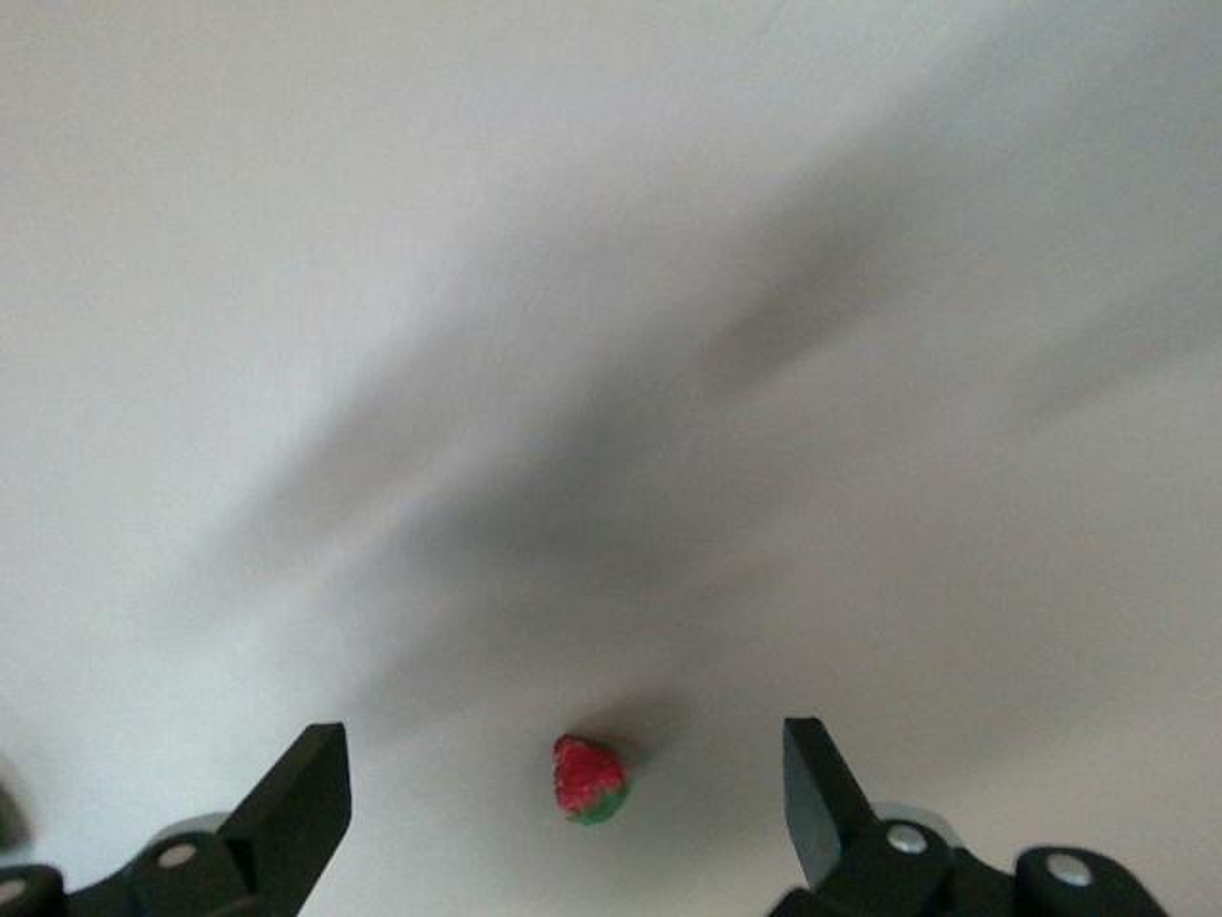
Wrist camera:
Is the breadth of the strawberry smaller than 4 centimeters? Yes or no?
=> Yes.
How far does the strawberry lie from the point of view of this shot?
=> Looks like 29.4 centimeters.
